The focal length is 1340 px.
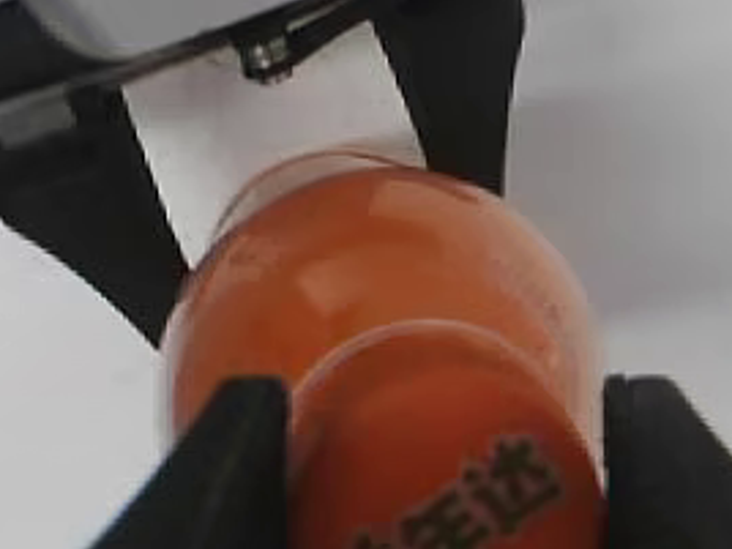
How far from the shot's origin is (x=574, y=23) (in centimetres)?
35.3

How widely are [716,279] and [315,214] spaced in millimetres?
217

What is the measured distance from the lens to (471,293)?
15.2 cm

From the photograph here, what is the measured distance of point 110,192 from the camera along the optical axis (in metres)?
0.242

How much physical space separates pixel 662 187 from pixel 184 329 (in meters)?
0.217

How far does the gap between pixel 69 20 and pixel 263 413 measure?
0.216 ft

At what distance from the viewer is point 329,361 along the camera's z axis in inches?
4.85

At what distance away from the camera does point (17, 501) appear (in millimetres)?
352

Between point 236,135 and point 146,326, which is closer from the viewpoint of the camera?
point 146,326

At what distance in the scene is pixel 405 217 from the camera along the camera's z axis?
0.167 m

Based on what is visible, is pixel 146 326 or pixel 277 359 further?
pixel 146 326

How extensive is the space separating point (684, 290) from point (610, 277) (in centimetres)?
2.1

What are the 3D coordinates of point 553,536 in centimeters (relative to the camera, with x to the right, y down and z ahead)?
(1.6, 2.2, 11.4)

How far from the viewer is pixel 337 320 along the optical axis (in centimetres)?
14.7

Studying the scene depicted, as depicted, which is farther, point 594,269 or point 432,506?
point 594,269

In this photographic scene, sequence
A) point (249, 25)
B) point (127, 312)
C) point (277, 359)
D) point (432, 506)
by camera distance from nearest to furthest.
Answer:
point (432, 506) < point (277, 359) < point (249, 25) < point (127, 312)

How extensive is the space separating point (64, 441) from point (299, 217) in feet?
0.657

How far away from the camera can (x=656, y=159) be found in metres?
0.357

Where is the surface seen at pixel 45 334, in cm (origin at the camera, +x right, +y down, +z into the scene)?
(-8.1, 1.5, 35.0)

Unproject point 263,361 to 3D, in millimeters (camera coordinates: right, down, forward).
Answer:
(-11, 9, 148)

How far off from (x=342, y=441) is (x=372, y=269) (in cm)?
4.3

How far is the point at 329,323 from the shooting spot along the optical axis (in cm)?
14.6

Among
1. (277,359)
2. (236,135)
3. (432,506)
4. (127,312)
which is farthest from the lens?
(236,135)
